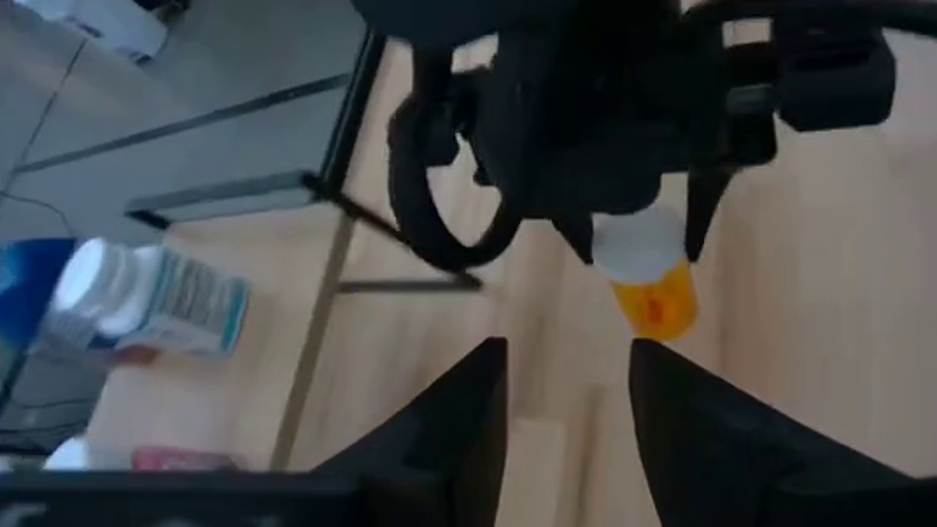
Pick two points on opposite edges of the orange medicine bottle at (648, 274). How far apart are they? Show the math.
True size ≈ 3.7 cm
Edges: (609, 281), (688, 268)
Apparent size = sqrt((688 - 609)^2 + (281 - 268)^2) = 80 px
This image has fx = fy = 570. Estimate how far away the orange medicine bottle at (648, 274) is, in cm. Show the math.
Depth = focal length * true size / apparent size = 570 * 3.7 / 80 = 26.4 cm
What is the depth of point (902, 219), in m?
0.323
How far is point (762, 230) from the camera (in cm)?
36.0
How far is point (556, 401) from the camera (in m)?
0.385
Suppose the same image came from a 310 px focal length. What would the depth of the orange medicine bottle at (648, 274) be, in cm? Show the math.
Depth = focal length * true size / apparent size = 310 * 3.7 / 80 = 14.3 cm
